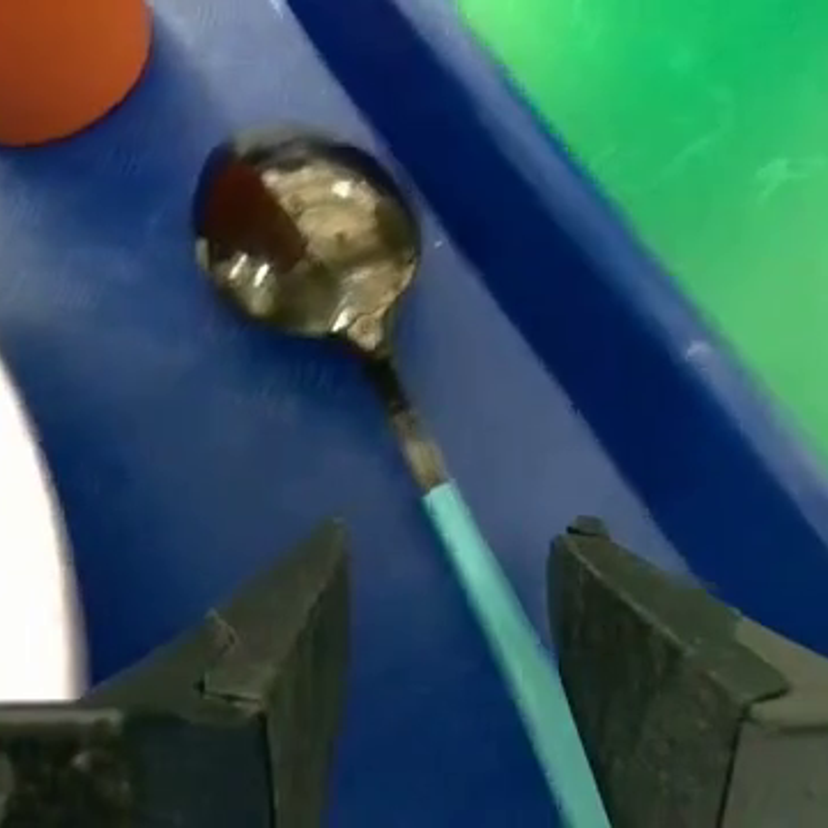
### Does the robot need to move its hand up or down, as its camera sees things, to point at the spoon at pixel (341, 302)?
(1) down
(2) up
2

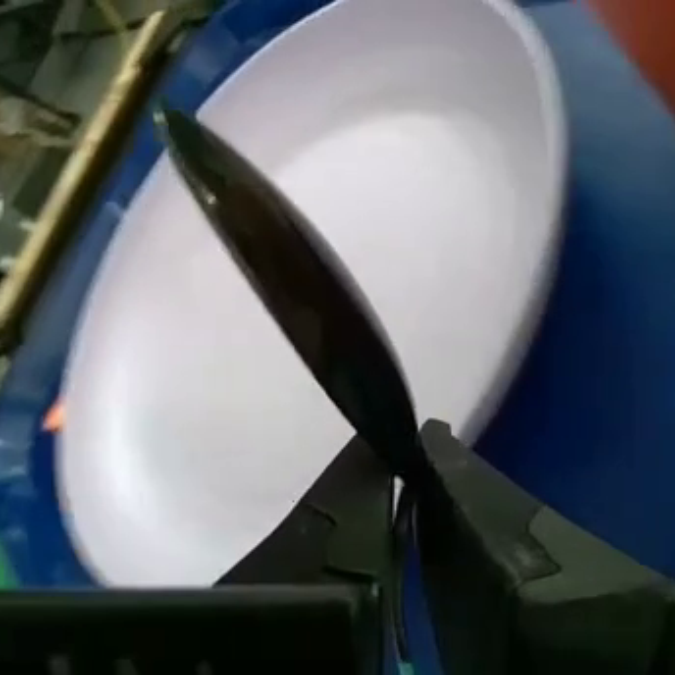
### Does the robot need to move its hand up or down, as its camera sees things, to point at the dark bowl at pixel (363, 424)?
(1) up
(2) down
1

